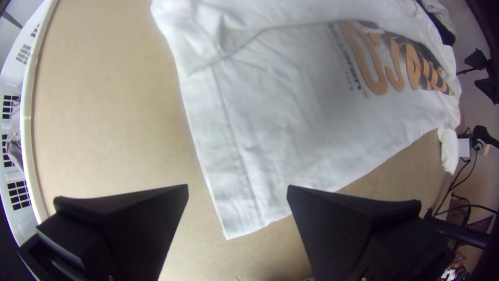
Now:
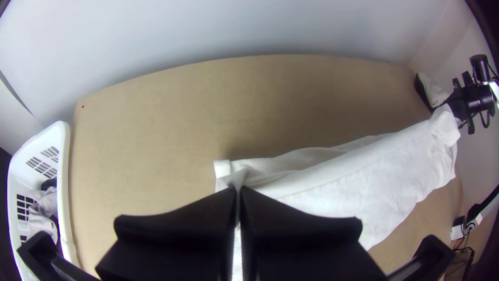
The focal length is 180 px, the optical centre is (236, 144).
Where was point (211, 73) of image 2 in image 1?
out of view
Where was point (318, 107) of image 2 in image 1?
out of view
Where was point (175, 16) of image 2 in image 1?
out of view
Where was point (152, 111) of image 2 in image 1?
out of view
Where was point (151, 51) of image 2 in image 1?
out of view
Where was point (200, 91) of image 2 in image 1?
out of view
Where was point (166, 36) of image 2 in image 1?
out of view
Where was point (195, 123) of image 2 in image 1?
out of view
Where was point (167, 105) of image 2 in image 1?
out of view
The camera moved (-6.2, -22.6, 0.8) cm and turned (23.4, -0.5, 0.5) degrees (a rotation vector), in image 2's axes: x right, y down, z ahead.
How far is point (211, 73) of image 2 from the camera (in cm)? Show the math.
Same point in image 1: out of view, so can't triangulate
Depth by eye ~ 29.5 cm
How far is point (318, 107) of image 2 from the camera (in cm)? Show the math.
Same point in image 1: out of view, so can't triangulate
Depth by eye ~ 28.4 cm
